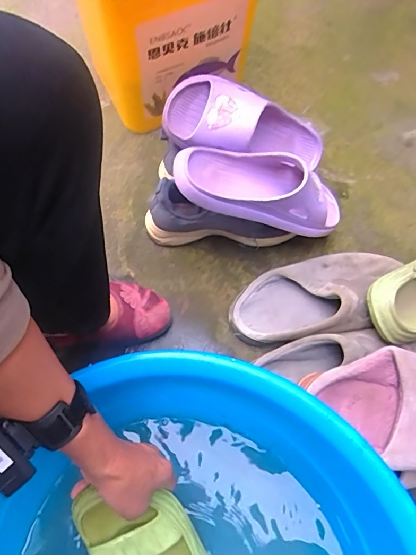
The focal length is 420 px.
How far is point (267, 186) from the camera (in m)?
0.53
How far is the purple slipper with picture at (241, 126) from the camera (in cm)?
60.0
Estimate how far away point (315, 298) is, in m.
0.55
